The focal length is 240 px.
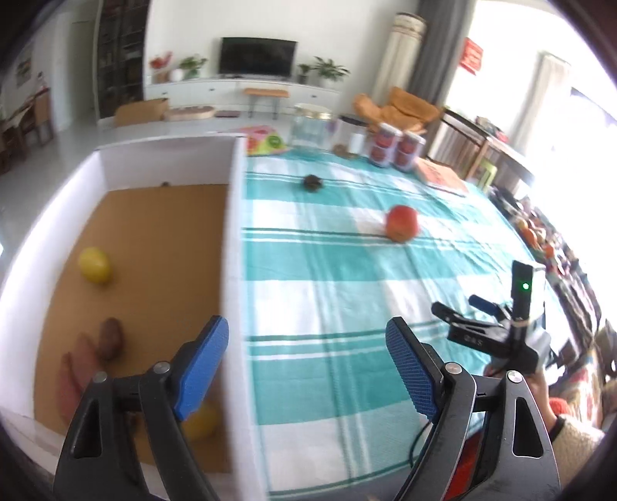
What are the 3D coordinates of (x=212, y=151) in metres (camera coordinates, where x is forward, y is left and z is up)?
(0.357, 0.159, 0.178)

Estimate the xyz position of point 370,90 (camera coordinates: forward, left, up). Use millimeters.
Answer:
(2392, -822, 2075)

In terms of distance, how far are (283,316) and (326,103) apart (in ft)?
9.244

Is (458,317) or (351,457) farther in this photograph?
(458,317)

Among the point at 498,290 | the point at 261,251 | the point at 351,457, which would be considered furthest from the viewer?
the point at 498,290

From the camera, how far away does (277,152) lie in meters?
0.525

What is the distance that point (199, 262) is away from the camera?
0.941 feet

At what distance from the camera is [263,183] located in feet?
1.460

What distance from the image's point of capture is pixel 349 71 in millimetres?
2199

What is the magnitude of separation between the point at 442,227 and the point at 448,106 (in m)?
2.330

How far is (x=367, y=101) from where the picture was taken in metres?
1.805

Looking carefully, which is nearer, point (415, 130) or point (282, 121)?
point (415, 130)

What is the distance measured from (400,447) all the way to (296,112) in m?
0.649

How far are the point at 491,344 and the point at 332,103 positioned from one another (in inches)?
114.50

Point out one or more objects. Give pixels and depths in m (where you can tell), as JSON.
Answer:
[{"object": "white box", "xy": [233, 269], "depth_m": 0.179}, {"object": "yellow fruit", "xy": [94, 264]}, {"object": "dark fruit", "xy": [311, 182], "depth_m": 0.443}, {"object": "apple", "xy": [402, 222], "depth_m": 0.365}, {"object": "brown fruit", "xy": [112, 339], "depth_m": 0.171}]

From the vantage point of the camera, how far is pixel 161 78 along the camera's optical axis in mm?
1814

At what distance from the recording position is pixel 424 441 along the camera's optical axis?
0.183m

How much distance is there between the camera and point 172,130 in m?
1.760
